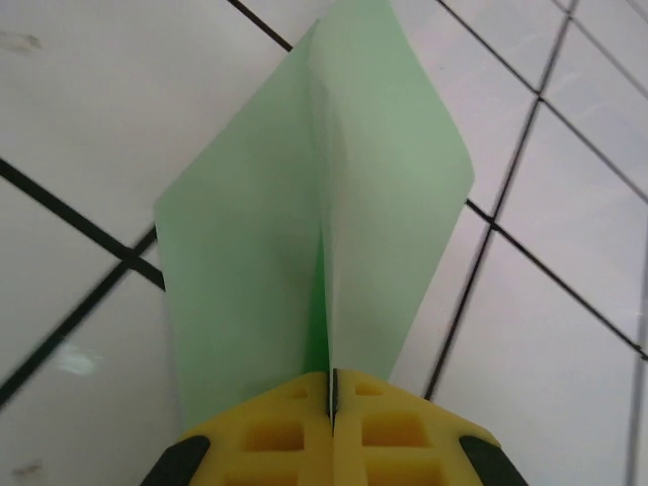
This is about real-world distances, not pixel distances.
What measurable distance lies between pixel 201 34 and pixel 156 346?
0.350 ft

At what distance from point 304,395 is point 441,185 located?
4.52 inches

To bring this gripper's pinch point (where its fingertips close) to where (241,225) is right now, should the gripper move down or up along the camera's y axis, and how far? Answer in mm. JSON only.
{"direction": "up", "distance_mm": 41}

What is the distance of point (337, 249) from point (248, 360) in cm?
4.6

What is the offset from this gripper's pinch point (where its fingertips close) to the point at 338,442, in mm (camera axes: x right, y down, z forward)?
(0, -4, -32)

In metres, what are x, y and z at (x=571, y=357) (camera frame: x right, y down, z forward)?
(0.105, 0.047, 0.168)

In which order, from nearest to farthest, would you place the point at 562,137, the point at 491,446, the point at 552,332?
the point at 491,446 → the point at 552,332 → the point at 562,137

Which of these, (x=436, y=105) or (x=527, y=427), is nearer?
(x=527, y=427)

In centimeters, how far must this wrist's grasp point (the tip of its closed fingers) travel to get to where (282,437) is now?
2.3

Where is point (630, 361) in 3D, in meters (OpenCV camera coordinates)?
(0.142, 0.053, 0.183)

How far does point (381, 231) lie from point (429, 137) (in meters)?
0.056

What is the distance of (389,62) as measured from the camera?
0.176 metres

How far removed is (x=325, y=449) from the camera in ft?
0.198

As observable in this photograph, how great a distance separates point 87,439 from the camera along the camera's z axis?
0.300ft

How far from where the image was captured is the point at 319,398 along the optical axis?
7.6 cm

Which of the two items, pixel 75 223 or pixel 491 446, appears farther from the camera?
pixel 75 223

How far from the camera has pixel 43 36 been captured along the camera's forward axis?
0.116 m

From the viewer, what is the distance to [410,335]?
0.451 feet

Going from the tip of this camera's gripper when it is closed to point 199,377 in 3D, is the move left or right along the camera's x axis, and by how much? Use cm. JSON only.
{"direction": "left", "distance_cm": 3.5}

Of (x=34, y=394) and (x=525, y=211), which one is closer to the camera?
(x=34, y=394)

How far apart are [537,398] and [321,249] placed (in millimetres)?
103

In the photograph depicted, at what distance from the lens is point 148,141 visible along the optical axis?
0.392ft

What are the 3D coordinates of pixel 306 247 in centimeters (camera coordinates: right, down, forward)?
(-0.6, 0.0, 12.9)

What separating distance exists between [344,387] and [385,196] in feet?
0.280

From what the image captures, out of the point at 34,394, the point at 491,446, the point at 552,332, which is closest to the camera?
the point at 491,446

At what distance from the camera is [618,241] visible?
0.687 feet

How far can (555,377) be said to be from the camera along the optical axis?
160 mm
